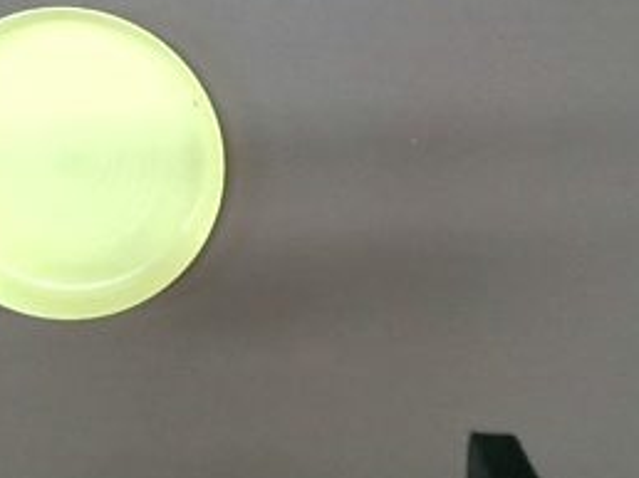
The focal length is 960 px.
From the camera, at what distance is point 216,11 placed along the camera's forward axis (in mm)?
549

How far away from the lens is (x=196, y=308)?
59.4 centimetres

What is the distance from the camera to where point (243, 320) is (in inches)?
23.56

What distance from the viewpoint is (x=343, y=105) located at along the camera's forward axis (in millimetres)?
569

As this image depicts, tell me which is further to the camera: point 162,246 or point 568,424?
point 568,424

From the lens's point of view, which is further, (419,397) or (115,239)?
(419,397)

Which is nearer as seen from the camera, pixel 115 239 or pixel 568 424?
pixel 115 239

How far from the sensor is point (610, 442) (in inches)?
24.95

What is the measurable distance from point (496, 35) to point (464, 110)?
4.8cm

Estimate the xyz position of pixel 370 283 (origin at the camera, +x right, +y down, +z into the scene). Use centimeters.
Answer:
(3.0, 2.6, 59.8)

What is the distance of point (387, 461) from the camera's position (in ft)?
2.057

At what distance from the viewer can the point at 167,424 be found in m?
0.612

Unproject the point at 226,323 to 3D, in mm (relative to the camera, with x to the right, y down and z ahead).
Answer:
(-58, 50, 598)

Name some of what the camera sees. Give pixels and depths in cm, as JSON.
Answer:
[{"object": "yellow plate", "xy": [65, 164], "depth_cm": 56.0}]

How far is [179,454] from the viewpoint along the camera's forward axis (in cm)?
61.7

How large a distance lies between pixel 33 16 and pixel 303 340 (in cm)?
25.4

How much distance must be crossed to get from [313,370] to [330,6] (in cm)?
22.3

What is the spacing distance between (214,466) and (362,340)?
123mm
